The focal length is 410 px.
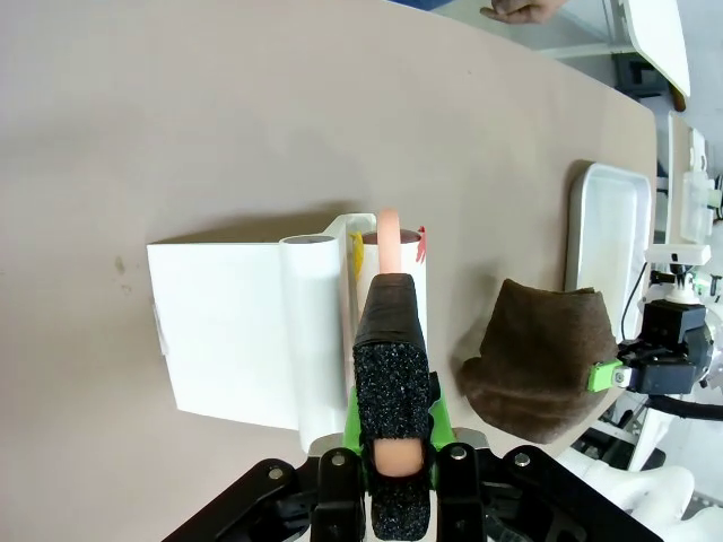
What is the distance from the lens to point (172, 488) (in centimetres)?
23.1

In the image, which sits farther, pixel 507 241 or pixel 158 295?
pixel 507 241

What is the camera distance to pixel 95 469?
0.198 metres

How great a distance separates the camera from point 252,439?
26.0cm

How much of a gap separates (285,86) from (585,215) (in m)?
0.412

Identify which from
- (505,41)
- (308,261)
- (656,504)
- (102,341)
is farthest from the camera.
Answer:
(656,504)

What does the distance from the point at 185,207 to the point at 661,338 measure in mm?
427

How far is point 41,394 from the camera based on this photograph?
17.5cm

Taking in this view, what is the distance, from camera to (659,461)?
1987 mm

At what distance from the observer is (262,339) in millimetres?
194

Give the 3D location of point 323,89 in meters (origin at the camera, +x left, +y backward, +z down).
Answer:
(0.024, -0.243, -0.120)

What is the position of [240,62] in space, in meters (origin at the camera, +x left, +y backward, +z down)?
(0.071, -0.209, -0.125)

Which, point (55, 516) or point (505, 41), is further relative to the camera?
point (505, 41)

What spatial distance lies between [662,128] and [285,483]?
71.07 inches

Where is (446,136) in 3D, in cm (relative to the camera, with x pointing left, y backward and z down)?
(-6.8, -30.9, -11.3)

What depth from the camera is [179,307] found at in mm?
204

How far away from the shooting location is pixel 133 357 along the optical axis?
20.7cm

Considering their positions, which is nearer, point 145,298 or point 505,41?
point 145,298

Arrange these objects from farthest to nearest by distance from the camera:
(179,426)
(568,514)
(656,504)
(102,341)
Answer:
(656,504) > (179,426) > (102,341) > (568,514)

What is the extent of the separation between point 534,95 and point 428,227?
20.4 cm

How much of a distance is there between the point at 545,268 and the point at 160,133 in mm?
396

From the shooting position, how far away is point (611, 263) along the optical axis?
547mm
